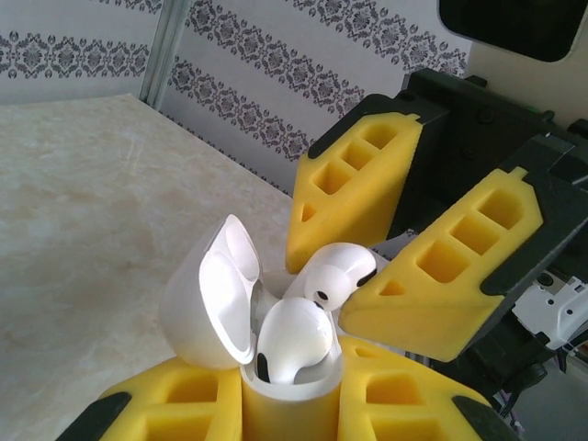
The camera sees the point at (171, 310) at a depth of 6.5 centimeters.
The point at (131, 70) lies at roughly 75.8 centimeters from the camera.
The estimated distance from the point at (486, 367) to the point at (171, 310) is 47.7 centimeters.
The straight-line distance between the point at (18, 299) and the point at (391, 57) is 65.6 centimeters.
From the lens, the point at (18, 299) is about 32.6 centimeters away.
The depth of the point at (391, 57) is 65.0 centimeters.
